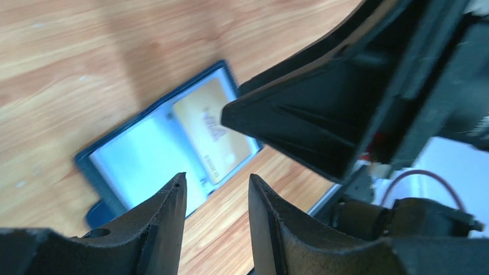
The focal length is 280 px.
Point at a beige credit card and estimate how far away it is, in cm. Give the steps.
Pixel: (221, 144)
Endpoints: (193, 91), (235, 167)
Apparent size = sqrt((235 - 193)^2 + (167 - 91)^2) = 87 px
Physical size: about 8.5 cm
Distance from the camera = focal length * physical size / apparent size = 280 * 8.5 / 87 = 27.4 cm
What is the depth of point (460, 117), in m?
0.120
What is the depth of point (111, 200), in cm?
20.6
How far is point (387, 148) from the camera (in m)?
0.137
